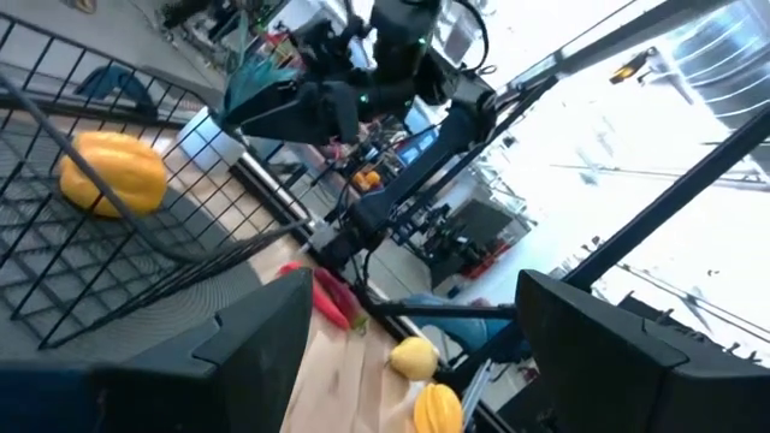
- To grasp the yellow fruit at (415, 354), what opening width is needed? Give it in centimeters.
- about 7.9 cm
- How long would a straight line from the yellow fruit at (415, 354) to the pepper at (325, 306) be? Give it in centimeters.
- about 17.8 cm
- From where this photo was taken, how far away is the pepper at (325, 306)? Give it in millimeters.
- about 610 mm
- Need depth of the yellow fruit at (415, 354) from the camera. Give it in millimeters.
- about 657 mm
